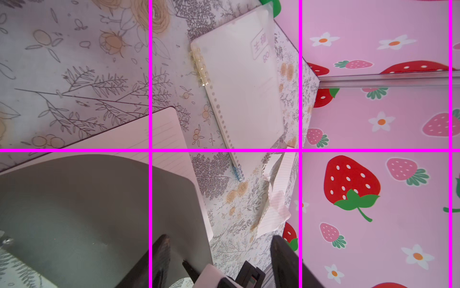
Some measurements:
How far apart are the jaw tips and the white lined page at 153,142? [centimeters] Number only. 14.4
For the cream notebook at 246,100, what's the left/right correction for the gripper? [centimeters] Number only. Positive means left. -3.9
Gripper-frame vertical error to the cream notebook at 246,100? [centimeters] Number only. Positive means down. -3.1
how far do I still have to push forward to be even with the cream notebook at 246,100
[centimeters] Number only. 23.3
